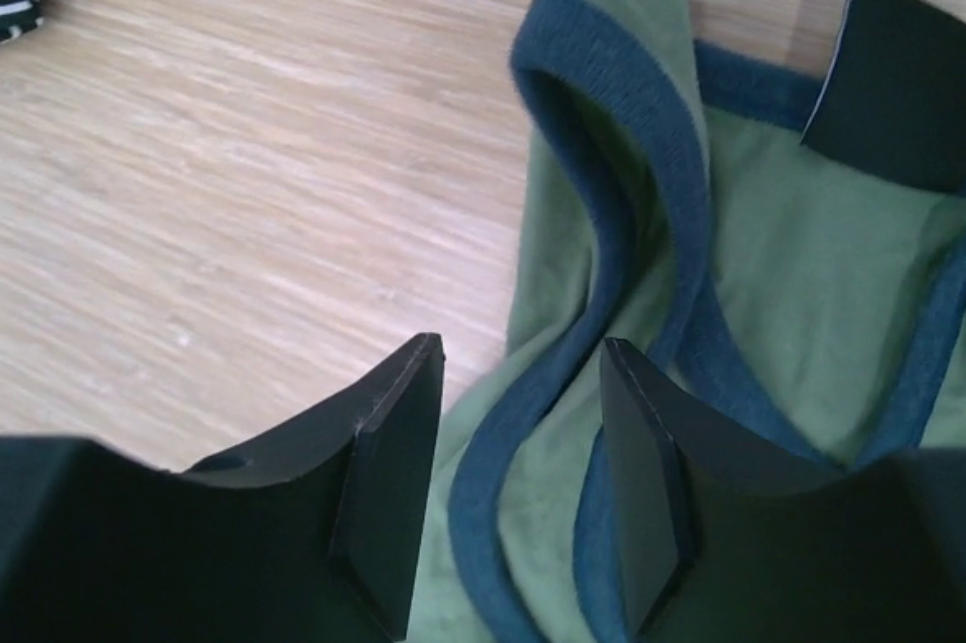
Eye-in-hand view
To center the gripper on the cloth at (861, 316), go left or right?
My answer: right.
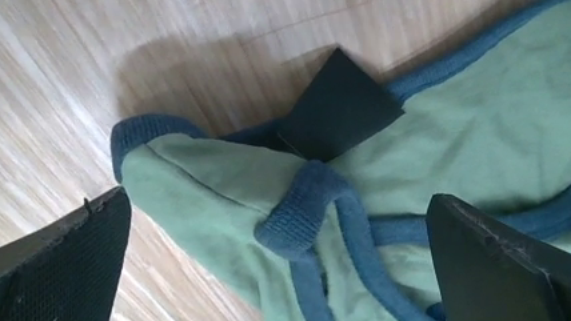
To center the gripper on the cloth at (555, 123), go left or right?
My answer: right.
